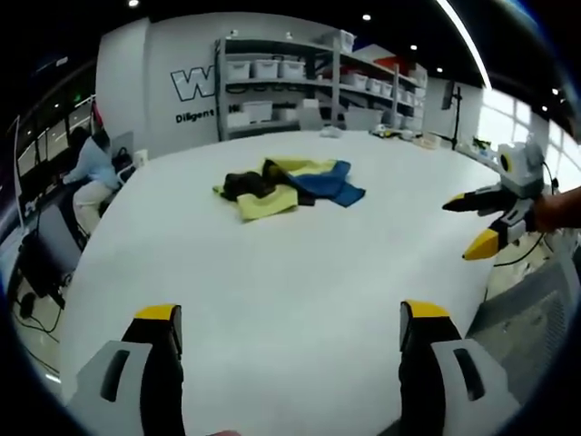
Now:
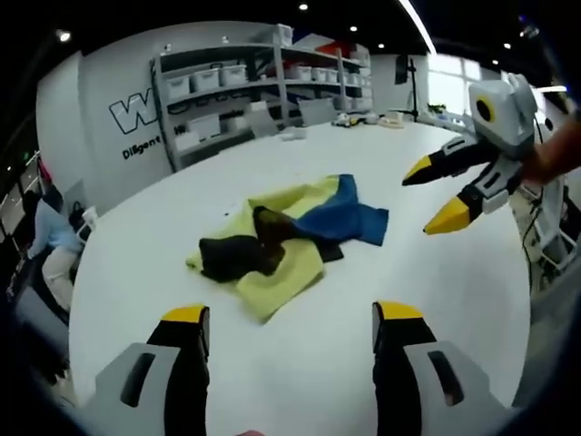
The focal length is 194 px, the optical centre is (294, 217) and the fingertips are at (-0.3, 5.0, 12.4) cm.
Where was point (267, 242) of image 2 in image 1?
[269, 183]
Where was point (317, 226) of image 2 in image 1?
[304, 183]
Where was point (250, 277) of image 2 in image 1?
[247, 196]
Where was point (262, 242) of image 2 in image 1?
[265, 181]
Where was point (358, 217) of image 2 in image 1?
[339, 188]
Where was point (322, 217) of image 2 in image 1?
[311, 180]
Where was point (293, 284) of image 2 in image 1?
[273, 207]
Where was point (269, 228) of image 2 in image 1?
[271, 174]
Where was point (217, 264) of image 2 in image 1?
[230, 187]
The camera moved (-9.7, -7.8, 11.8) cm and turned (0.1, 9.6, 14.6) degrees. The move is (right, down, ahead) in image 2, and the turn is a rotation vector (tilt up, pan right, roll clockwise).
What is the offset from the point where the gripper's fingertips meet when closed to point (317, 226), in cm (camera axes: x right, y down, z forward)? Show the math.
In image 1: (304, 183)
Lens distortion: small
Without the rotation = (304, 183) rotated by (-0.1, -9.6, -14.6) degrees = (263, 186)
Parallax in x = 263 - 317 = -54 px
Pixels from centre = 263 - 294 = -31 px
Depth = (focal length × move right - pixels from centre × move ahead) / parallax = (194 × (-9.7) - (-31) × 11.8) / (-54) = (-1881.8 - (-365.8)) / (-54) = -1516 / (-54) = 28.1 cm
Right of the camera = (x - centre x) × depth / focal length = (317 - 294) × 28.1 / 194 = 3.3 cm
Down from the camera = (y - centre y) × depth / focal length = (226 - 217) × 28.1 / 194 = 1.3 cm
From the fingertips = (right, down, depth) - fingertips = (3.3, 1.3, 28.1) - (-0.3, 5.0, 12.4) = (3.6, -3.7, 15.7) cm
Would the fingertips close on that exact spot? no
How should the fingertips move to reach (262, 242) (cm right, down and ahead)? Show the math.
In image 1: (265, 181)
Lens distortion: small
Without the rotation = (265, 181) rotated by (-0.1, -9.6, -14.6) degrees = (222, 193)
Parallax in y = 193 - 242 = -49 px
Pixels from centre = 193 - 217 = -24 px
Depth = (focal length × move down - pixels from centre × move ahead) / parallax = (194 × (-7.8) - (-24) × 11.8) / (-49) = (-1513.2 - (-283.2)) / (-49) = -1230 / (-49) = 25.1 cm
Right of the camera = (x - centre x) × depth / focal length = (262 - 294) × 25.1 / 194 = -4.1 cm
Down from the camera = (y - centre y) × depth / focal length = (242 - 217) × 25.1 / 194 = 3.2 cm
From the fingertips = (right, down, depth) - fingertips = (-4.1, 3.2, 25.1) - (-0.3, 5.0, 12.4) = (-3.8, -1.8, 12.7) cm
Would the fingertips close on that exact spot? no
